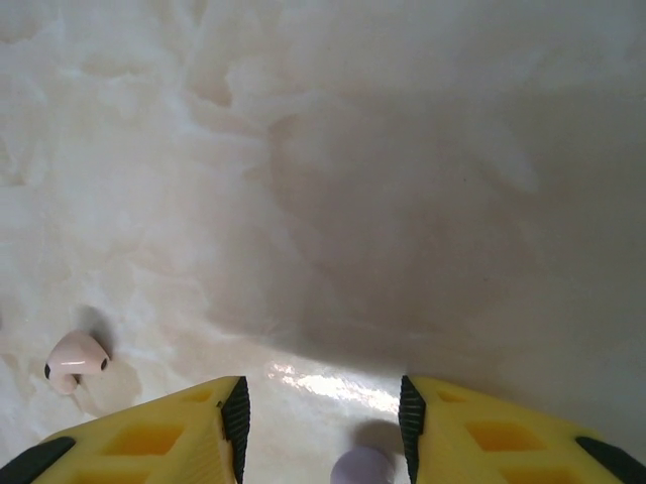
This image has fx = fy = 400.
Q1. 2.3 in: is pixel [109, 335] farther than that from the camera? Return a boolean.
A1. True

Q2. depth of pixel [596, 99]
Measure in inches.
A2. Approximately 2.7 in

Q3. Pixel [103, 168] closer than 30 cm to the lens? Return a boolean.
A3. True

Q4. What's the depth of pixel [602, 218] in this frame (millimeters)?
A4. Approximately 71 mm

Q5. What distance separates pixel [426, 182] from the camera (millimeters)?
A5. Approximately 82 mm

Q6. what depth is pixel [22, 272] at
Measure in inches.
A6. Approximately 5.6 in

